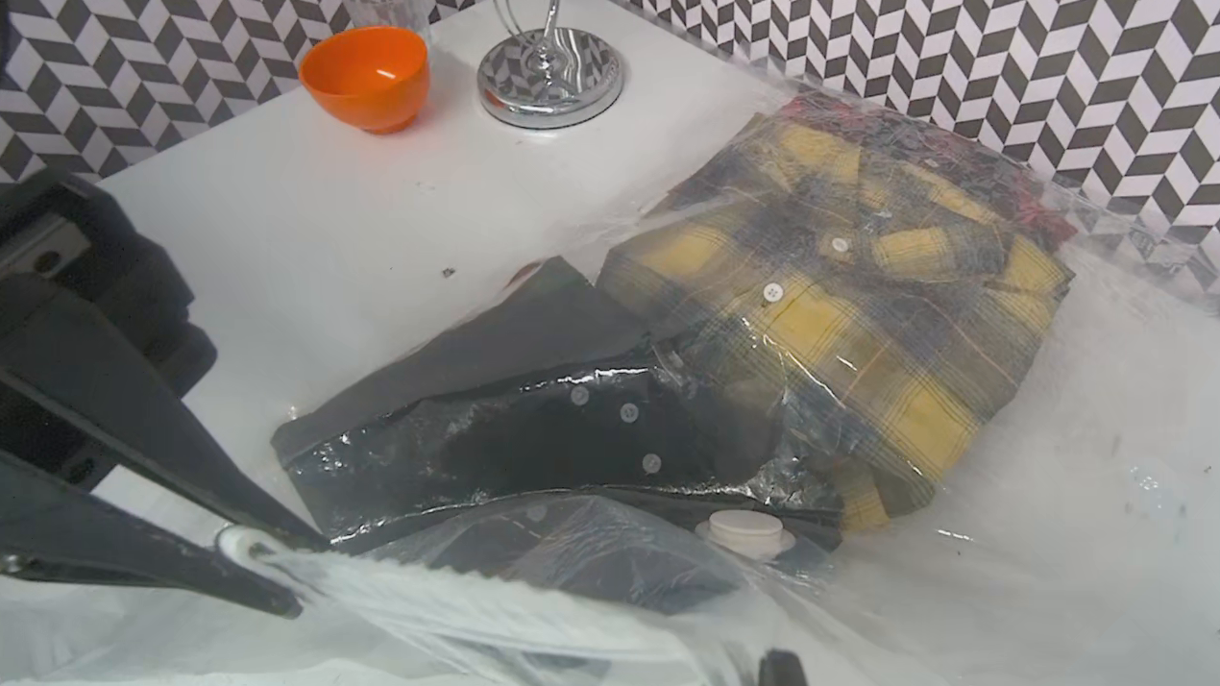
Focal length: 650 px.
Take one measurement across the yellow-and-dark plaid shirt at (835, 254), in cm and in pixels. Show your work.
True size ≈ 27.7 cm
Opposite edges: (725, 147), (996, 411)
Apparent size = sqrt((996 - 725)^2 + (411 - 147)^2) = 378 px
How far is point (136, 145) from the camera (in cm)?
63.2
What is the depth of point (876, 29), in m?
0.592
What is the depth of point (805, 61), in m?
0.665
